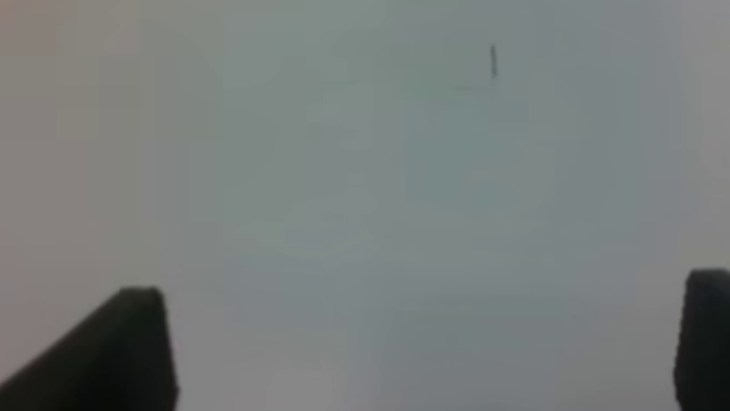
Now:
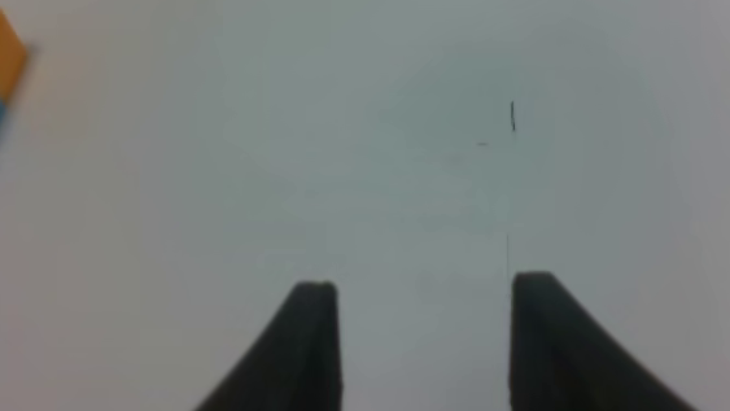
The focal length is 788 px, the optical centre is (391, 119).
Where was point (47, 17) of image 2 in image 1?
out of view
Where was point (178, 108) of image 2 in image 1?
[137, 28]
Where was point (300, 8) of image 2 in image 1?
out of view
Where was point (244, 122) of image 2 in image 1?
[207, 48]
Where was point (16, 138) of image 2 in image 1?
out of view
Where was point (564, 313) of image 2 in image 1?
on the gripper
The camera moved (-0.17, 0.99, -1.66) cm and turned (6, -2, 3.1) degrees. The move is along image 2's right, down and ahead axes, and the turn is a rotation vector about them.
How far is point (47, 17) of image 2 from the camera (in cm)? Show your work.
Same point in image 1: out of view, so can't triangulate
Estimated depth ≈ 50.1 cm
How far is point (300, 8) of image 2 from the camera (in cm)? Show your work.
Same point in image 1: out of view, so can't triangulate
Estimated depth ≈ 50.3 cm
